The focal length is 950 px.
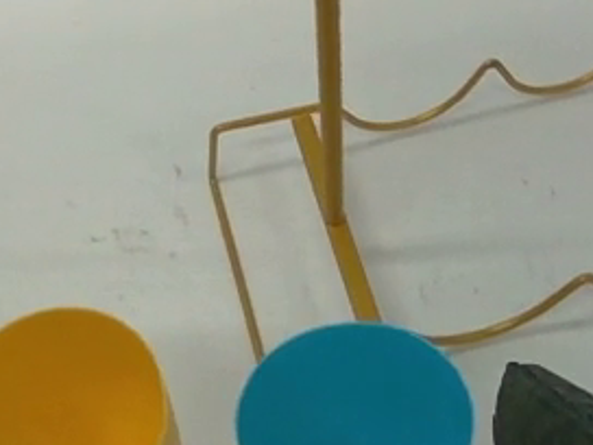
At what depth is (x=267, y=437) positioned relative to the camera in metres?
0.324

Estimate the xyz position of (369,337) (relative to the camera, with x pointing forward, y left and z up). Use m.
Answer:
(0.348, -0.026, -0.042)

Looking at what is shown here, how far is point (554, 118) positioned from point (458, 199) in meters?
0.086

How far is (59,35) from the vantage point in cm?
64.8

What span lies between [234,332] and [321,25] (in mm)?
203

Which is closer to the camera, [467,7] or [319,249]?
[319,249]

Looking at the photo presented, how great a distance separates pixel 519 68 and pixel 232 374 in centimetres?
27.4

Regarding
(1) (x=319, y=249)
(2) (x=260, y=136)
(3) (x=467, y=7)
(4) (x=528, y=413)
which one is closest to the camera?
(4) (x=528, y=413)

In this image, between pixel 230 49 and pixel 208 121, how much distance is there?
0.061 m

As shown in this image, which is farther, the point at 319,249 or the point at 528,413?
the point at 319,249

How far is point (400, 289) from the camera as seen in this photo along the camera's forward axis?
0.538 meters

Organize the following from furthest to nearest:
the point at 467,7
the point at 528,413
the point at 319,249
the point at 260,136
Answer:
the point at 467,7 > the point at 260,136 > the point at 319,249 > the point at 528,413

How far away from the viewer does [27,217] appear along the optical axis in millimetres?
572

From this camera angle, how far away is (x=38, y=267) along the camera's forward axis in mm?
553

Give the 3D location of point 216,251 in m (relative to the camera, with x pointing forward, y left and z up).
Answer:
(0.555, 0.047, -0.017)

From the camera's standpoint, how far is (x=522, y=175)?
0.577m

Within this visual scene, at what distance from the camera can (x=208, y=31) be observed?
647mm

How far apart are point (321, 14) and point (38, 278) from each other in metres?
0.259

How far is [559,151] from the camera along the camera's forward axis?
0.585 metres

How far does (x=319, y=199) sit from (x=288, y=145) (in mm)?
88

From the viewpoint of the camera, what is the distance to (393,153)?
58.8cm

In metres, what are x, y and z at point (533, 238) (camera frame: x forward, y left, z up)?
(0.553, -0.135, -0.010)
